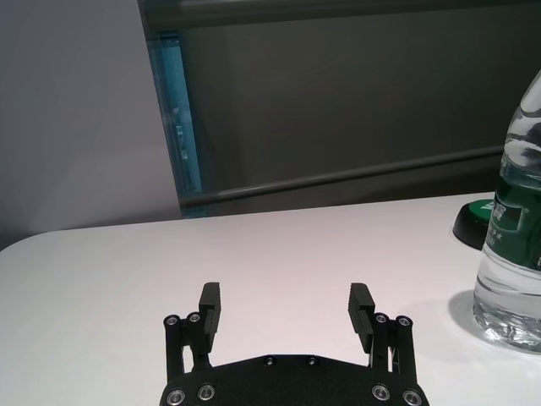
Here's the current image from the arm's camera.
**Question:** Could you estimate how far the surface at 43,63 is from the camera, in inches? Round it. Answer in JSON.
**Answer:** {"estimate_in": 17}

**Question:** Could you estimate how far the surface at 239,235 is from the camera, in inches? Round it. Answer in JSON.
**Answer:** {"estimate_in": 18}

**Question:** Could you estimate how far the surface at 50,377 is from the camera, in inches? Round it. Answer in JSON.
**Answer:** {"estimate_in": 10}

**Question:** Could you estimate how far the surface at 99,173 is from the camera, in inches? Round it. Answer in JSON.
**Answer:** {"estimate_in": 20}

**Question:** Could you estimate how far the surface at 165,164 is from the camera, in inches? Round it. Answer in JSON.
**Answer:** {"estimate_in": 21}

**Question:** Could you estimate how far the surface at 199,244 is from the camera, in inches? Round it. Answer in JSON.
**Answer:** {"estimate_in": 17}

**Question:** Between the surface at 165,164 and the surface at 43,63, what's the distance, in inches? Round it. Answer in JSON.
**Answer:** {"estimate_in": 8}

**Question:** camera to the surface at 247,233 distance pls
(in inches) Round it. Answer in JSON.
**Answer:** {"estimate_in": 18}

